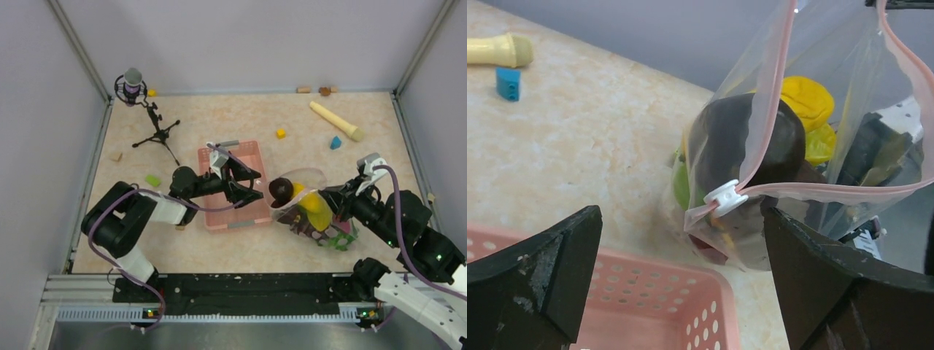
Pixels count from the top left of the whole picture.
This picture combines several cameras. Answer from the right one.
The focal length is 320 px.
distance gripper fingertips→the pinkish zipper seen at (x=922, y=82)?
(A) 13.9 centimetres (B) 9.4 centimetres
A
